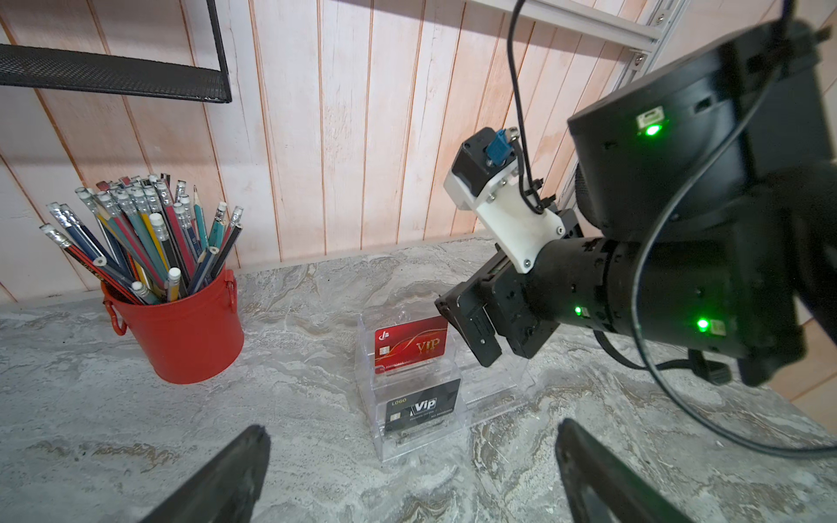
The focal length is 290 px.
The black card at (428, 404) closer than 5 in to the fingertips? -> Nope
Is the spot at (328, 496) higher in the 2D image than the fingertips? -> Nope
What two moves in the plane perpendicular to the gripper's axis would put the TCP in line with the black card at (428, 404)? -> 0.7 in to the right, then 6.8 in down
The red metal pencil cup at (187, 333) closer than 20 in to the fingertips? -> Yep
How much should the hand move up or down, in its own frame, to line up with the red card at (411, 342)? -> 4.6 in down
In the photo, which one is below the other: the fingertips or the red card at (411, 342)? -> The fingertips
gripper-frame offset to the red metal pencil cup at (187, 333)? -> 8.3 in to the left, then 3.5 in down, then 6.3 in forward
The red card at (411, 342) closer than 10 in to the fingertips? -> Yep
